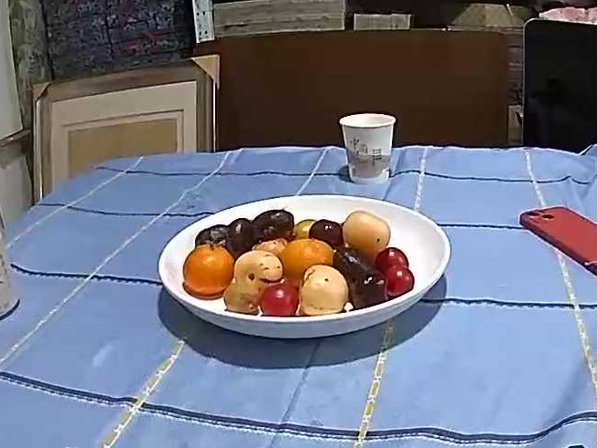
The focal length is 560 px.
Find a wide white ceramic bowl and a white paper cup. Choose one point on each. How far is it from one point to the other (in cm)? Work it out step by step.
Wide white ceramic bowl: at (416, 235), depth ≈ 53.2 cm
White paper cup: at (366, 132), depth ≈ 69.8 cm
Offset in the image plane ≈ 15.5 cm
Depth offset = 69.8 − 53.2 = 16.6 cm
Distance = √(offset in the image plane² + depth offset²) = √(15.5² + 16.6²) = 22.7 cm
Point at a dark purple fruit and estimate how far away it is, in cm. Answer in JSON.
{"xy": [366, 288], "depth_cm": 43.7}
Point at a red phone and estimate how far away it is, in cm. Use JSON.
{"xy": [569, 231], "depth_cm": 56.2}
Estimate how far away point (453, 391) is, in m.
0.37
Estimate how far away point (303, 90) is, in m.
1.50
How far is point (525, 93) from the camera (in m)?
1.33
